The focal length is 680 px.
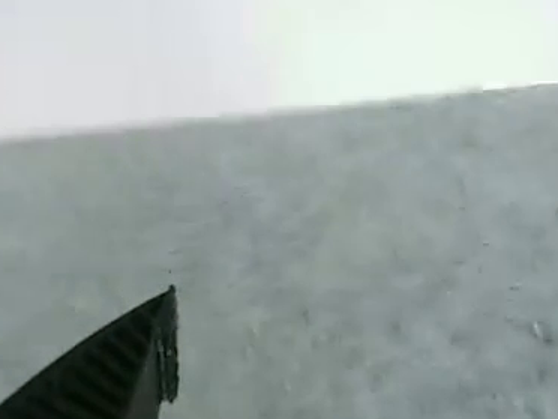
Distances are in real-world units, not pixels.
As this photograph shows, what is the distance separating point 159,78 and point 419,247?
0.230 metres

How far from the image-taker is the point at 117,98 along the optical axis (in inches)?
19.07

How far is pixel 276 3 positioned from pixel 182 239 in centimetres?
16.5

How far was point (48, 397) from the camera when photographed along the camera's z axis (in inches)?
3.81

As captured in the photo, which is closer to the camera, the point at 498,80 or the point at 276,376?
the point at 276,376

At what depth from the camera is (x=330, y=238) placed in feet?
1.166

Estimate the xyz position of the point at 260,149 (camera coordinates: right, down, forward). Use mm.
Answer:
(-12, -39, 436)

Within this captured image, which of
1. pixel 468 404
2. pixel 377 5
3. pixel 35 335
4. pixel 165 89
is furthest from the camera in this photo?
pixel 165 89

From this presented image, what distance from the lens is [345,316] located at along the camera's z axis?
0.311 m

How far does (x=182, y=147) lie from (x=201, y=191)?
5.8cm

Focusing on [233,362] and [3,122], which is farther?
[3,122]

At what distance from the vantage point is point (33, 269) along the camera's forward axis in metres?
0.376

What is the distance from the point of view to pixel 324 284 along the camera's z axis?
329 mm

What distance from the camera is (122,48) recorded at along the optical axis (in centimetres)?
46.0

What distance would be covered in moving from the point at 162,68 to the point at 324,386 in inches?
10.65

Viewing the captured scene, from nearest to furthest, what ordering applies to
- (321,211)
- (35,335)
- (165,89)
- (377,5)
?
(35,335), (321,211), (377,5), (165,89)

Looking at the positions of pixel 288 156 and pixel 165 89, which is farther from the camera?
pixel 165 89

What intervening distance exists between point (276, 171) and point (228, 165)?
33 millimetres

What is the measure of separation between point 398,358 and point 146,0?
28.4 centimetres

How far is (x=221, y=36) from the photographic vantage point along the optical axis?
0.447 meters

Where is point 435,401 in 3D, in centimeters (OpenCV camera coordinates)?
(6.0, 7.4, 26.8)

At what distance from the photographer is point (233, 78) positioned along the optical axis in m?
0.464

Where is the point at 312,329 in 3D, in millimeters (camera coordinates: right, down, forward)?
(15, 54, 307)
